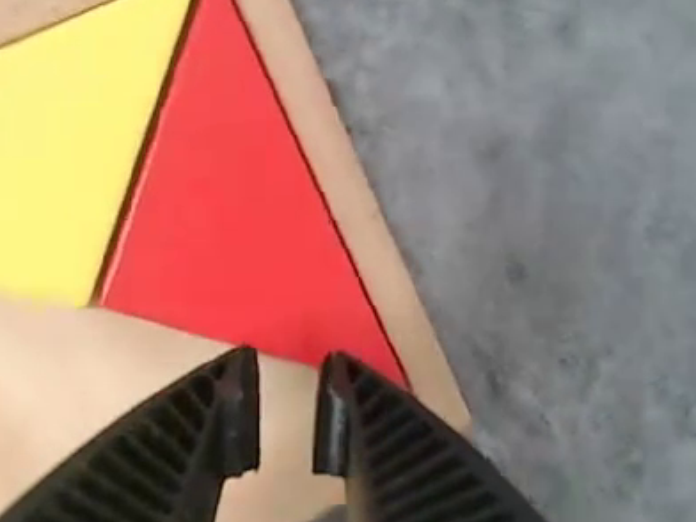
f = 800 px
- Distance between the spot at <577, 94> and the spot at <648, 348> please
In centimeters, please. Answer in JSON.
- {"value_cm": 6.8}
- What depth does the camera see the spot at <27, 395> at? In centimeters, please. Answer in JSON.
- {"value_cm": 15.9}
- Say the depth of the spot at <664, 150>. In centimeters, please. Answer in JSON.
- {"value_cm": 20.4}
- In this picture, how far from the camera is the spot at <254, 377>? In centimeters, please. Answer in JSON.
- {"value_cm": 13.1}
- How far away does the spot at <648, 348> sit from the point where this was shot? In centimeters, please. Answer in JSON.
- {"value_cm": 20.8}
- I need to know: is the spot at <592, 322> over 9 centimetres from the camera? Answer in JSON.
- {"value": true}
- Depth to the spot at <604, 494>, please. In centimeters, please. Answer in JSON.
- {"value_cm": 20.8}
